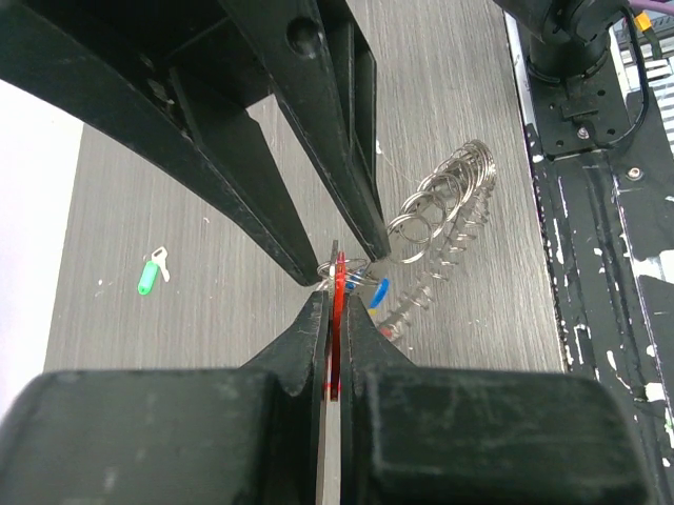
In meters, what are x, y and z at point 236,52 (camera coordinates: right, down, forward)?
(-0.032, -0.064, 0.129)

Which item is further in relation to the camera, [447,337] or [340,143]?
[447,337]

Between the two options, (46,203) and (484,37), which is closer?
(484,37)

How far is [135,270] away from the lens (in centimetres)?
58.6

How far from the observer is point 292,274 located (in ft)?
0.49

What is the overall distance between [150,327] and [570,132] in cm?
53.6

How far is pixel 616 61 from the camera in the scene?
1.223 feet

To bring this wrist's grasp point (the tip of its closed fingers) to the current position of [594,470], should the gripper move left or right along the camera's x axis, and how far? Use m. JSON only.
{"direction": "right", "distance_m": 0.021}

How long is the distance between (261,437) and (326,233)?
0.43 metres

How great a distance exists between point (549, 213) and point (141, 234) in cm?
52.9

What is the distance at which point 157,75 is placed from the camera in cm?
11.0

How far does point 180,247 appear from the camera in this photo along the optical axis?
21.98 inches

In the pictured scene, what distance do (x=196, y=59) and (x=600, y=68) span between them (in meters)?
0.39

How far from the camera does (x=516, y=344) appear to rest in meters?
0.36

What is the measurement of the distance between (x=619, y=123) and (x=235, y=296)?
42.9 cm

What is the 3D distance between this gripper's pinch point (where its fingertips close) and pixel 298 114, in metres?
0.07

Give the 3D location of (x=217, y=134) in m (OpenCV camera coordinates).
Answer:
(-0.037, -0.037, 0.127)

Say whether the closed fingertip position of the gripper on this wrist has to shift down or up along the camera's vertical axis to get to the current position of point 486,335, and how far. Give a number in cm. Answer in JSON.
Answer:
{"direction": "down", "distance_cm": 5.5}

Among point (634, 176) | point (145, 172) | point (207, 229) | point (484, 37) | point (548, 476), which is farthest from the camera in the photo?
point (145, 172)

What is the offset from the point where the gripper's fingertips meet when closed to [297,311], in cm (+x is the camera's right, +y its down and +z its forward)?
(-4.2, 4.6, 30.8)

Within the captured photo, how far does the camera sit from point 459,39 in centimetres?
45.5

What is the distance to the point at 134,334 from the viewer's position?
55.7 cm

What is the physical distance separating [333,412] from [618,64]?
424mm

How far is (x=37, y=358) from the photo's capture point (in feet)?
2.07

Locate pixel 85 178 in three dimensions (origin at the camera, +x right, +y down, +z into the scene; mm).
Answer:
(-428, -130, 695)

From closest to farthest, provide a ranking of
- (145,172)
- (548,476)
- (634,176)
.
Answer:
(548,476)
(634,176)
(145,172)

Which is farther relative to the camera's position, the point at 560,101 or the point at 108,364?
the point at 108,364
